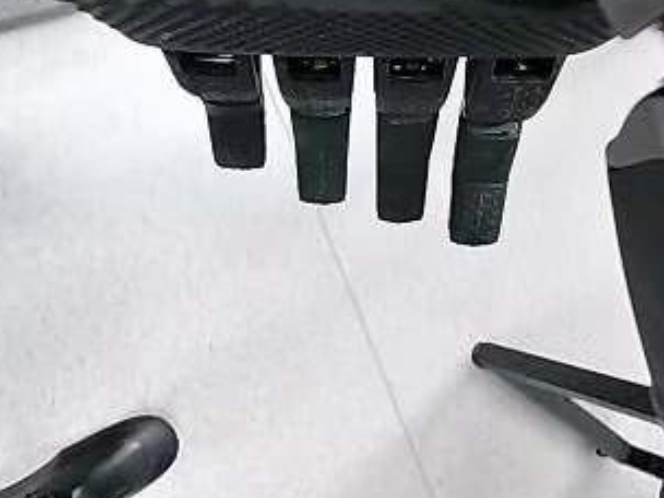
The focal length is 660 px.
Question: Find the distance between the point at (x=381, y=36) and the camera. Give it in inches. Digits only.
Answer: 3.4

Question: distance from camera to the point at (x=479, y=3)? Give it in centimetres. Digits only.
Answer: 7.2

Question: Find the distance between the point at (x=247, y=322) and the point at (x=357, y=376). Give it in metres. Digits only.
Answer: 0.134

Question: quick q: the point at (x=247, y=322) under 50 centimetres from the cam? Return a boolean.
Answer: False

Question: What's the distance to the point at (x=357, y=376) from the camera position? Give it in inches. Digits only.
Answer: 27.0

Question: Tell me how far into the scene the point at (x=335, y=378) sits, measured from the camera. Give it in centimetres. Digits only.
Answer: 67.4

